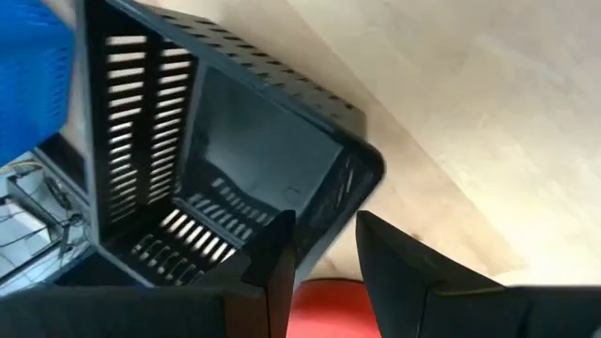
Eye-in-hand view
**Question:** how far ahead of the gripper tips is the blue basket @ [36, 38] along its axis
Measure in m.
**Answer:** 0.08m

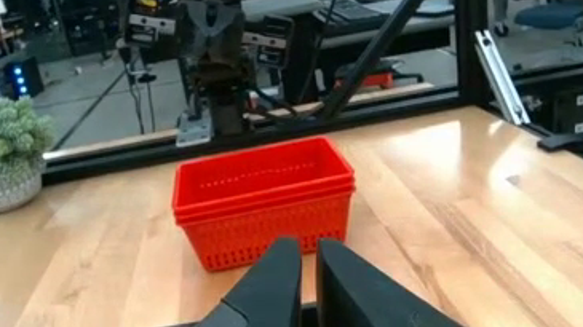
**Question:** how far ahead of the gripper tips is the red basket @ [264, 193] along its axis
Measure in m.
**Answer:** 0.30m

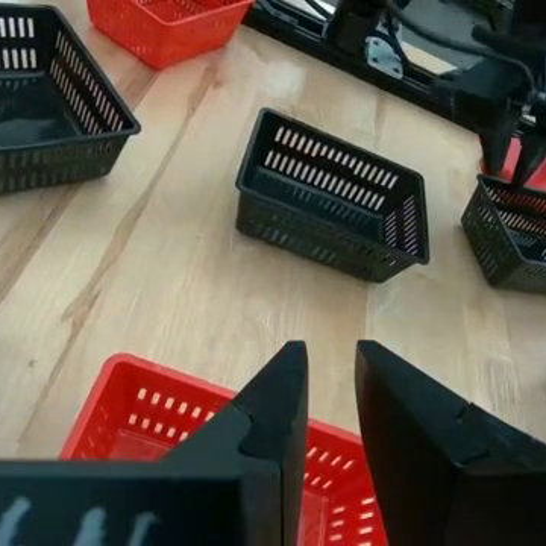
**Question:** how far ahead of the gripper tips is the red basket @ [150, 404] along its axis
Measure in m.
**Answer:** 0.11m

